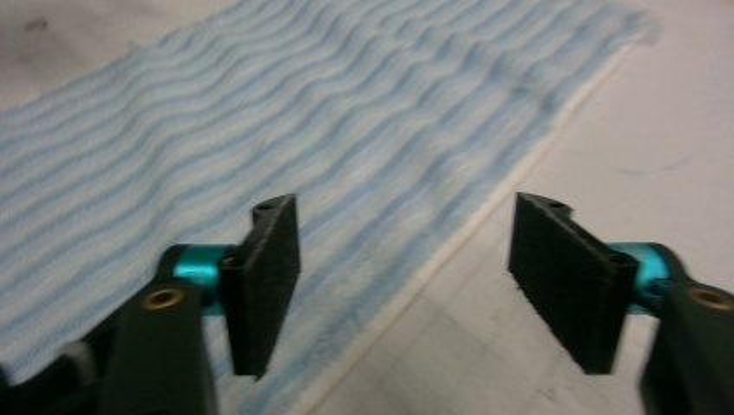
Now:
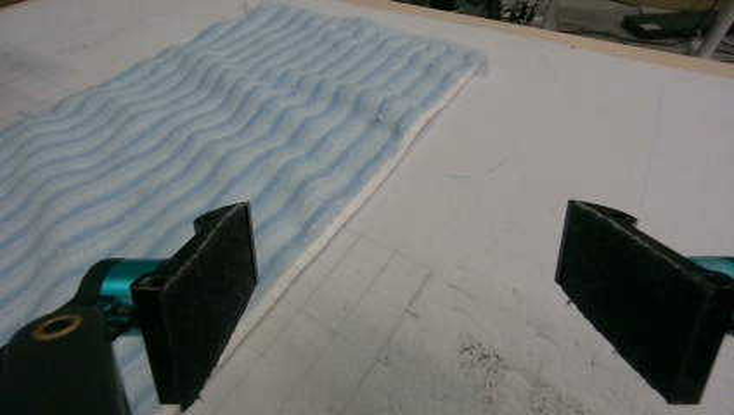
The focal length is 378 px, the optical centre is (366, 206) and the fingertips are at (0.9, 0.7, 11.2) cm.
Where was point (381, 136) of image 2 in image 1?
[528, 109]
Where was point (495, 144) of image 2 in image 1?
[676, 135]
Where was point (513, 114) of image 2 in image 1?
[697, 99]
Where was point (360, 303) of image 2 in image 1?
[515, 314]
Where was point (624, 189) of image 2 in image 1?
out of view
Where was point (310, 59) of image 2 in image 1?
[436, 7]
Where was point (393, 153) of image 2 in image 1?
[545, 132]
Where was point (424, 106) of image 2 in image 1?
[581, 77]
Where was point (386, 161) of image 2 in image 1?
[537, 142]
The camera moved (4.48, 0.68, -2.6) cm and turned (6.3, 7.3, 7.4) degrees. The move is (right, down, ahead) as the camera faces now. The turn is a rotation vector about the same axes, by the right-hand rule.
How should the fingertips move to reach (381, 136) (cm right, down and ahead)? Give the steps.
In image 1: (528, 109)
Lens distortion: small
Corrected for the turn = (528, 109) rotated by (-6.3, -7.3, -7.4) degrees = (461, 140)
Shift in x = 461 - 381 = 80 px
Pixels from centre = 461 - 366 = 95 px
Depth = (focal length · move right - pixels from centre · move ahead) / shift = (378 · 4.48 - 95 · (-2.6)) / 80 = (1693.44 - (-247)) / 80 = 1940.44 / 80 = 24.3 cm
Right of the camera = (x - centre x) · depth / focal length = (381 - 366) · 24.3 / 378 = 1.0 cm
Down from the camera = (y - centre y) · depth / focal length = (136 - 206) · 24.3 / 378 = -4.5 cm
Offset = (right, down, depth) - fingertips = (1.0, -4.5, 24.3) - (0.9, 0.7, 11.2) = (0.1, -5.2, 13.1) cm
Would closing now pinch that exact spot? no
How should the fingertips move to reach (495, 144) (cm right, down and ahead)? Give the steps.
In image 1: (676, 135)
Lens distortion: small
Corrected for the turn = (676, 135) rotated by (-6.3, -7.3, -7.4) degrees = (591, 149)
Shift in x = 591 - 495 = 96 px
Pixels from centre = 591 - 366 = 225 px
Depth = (focal length · move right - pixels from centre · move ahead) / shift = (378 · 4.48 - 225 · (-2.6)) / 96 = (1693.44 - (-585)) / 96 = 2278.44 / 96 = 23.7 cm
Right of the camera = (x - centre x) · depth / focal length = (495 - 366) · 23.7 / 378 = 8.1 cm
Down from the camera = (y - centre y) · depth / focal length = (144 - 206) · 23.7 / 378 = -3.9 cm
Offset = (right, down, depth) - fingertips = (8.1, -3.9, 23.7) - (0.9, 0.7, 11.2) = (7.2, -4.6, 12.5) cm
Would closing now pinch that exact spot? no
